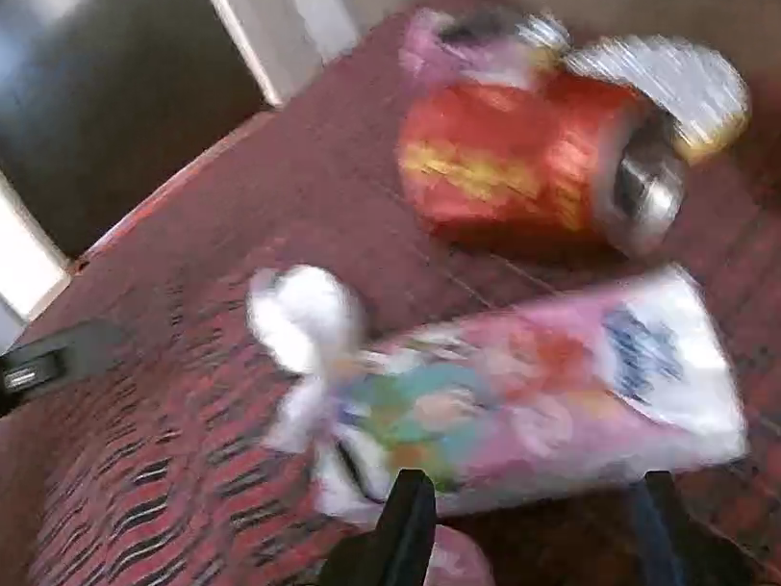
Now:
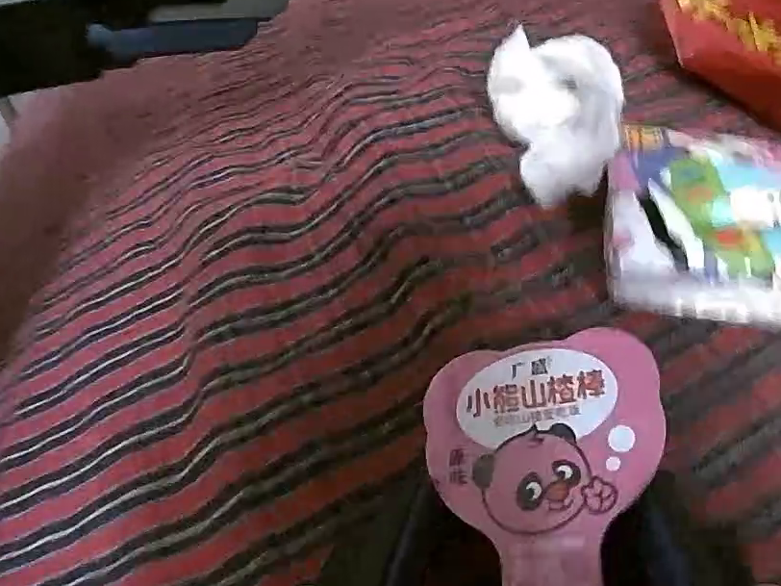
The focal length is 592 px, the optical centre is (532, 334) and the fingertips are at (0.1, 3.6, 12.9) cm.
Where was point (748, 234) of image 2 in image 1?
[425, 448]
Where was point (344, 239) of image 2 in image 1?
[190, 505]
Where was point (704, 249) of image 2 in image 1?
[390, 476]
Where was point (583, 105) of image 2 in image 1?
[310, 343]
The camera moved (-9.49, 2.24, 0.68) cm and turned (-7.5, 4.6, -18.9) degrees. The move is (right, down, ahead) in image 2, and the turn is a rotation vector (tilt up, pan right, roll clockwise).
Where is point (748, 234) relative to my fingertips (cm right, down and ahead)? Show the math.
In image 1: (425, 448)
Lens distortion: small
With the camera's turn undone = (425, 448) rotated by (7.5, -4.6, 18.9) degrees = (359, 323)
Disparity in x = 359 − 748 = -389 px
Pixels from centre = 359 − 532 = -173 px
Depth = (focal length × move right − pixels from centre × move ahead) / disparity = (592 × (-9.49) − (-173) × 0.68) / (-389) = (-5618.08 − (-117.64)) / (-389) = -5500.44 / (-389) = 14.1 cm
Right of the camera ≈ 5.5 cm
Down from the camera ≈ -2.5 cm
From the fingertips = (right, down, depth) − fingertips = (5.5, -2.5, 14.1) − (0.1, 3.6, 12.9) = (5.4, -6.1, 1.2) cm
Between the fingers? no
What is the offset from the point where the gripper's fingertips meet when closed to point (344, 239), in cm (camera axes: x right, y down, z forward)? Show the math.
In image 1: (190, 505)
Lens distortion: too large to triangulate
Depth by eye ≈ 17.4 cm
Right of the camera ≈ -5.8 cm
Down from the camera ≈ -2.9 cm
From the fingertips = (right, down, depth) − fingertips = (-5.8, -2.9, 17.4) − (0.1, 3.6, 12.9) = (-5.9, -6.5, 4.5) cm
Between the fingers? no
